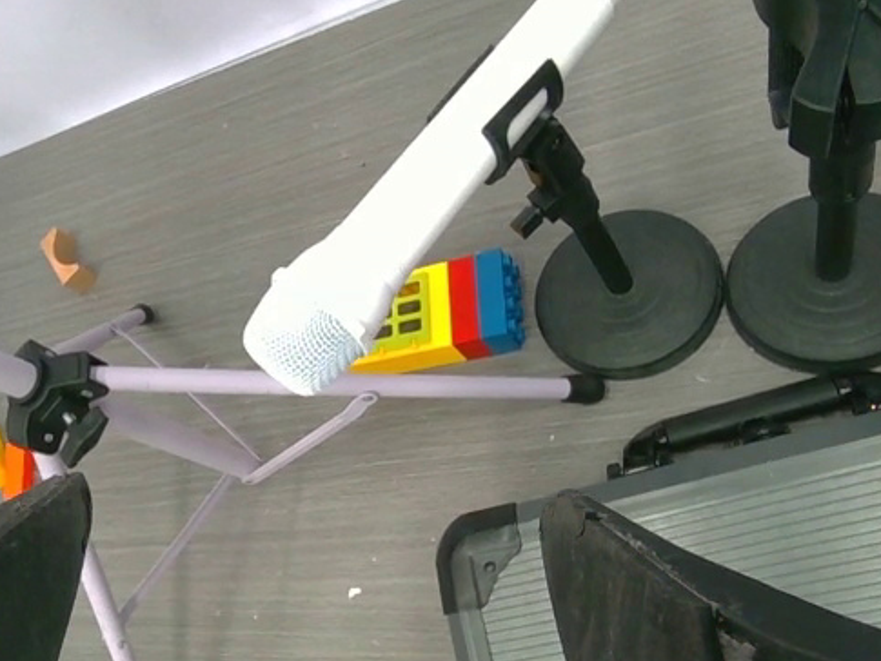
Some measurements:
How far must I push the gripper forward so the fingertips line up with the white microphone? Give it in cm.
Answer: In the pointing direction, the distance still to close between the jaws and the white microphone is 13.6 cm.
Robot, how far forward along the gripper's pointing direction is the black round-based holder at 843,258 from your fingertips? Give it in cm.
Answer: Moving straight along its axis, the tool tip reaches the level of the black round-based holder at 843,258 after 23.9 cm.
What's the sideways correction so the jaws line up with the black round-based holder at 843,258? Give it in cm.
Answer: Measured left/right from the fingertips, the black round-based holder at 843,258 sits 27.4 cm to the right.
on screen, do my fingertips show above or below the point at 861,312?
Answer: The fingertips appear below the point at 861,312 in the picture.
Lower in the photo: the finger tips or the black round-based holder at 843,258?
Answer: In the photo, the finger tips appear lower than the black round-based holder at 843,258.
